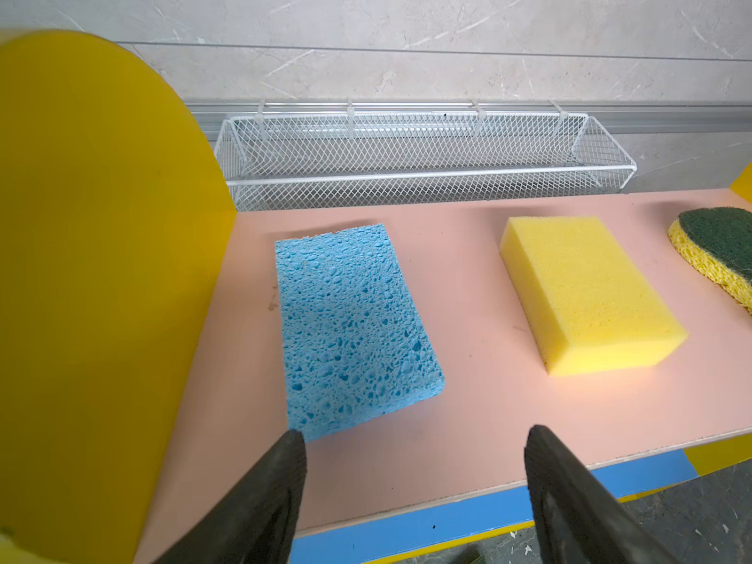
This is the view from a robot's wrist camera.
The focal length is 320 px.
The hand-frame displacement from the fingertips to the pink top board at pixel (443, 449) is 1.3 centimetres to the right, 5.0 centimetres down and 3.5 centimetres forward.
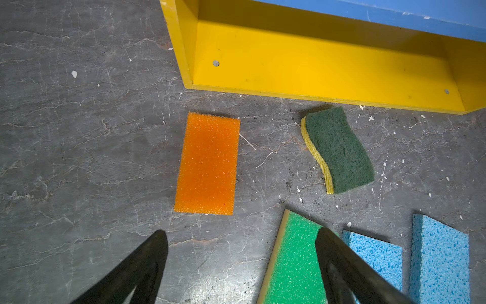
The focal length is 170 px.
The hand-frame displacement from the fingertips to the blue sponge at pixel (439, 261) is 26.6 centimetres to the right, 14.7 centimetres down and 7.6 centimetres forward.
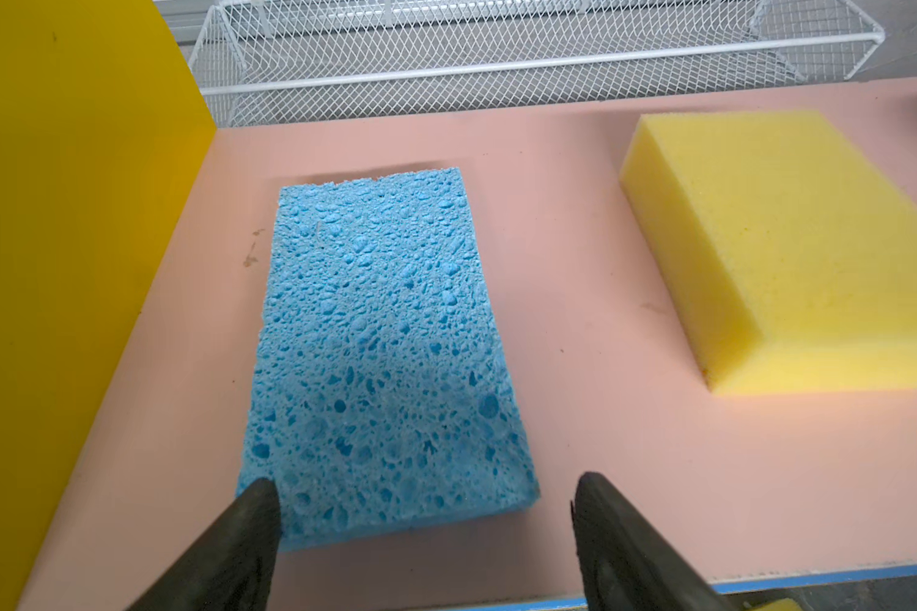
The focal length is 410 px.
The hand-frame displacement from the fingertips to the small blue sponge at pixel (385, 434) is 1.1 centimetres to the left, 0.4 centimetres up and 1.6 centimetres forward.
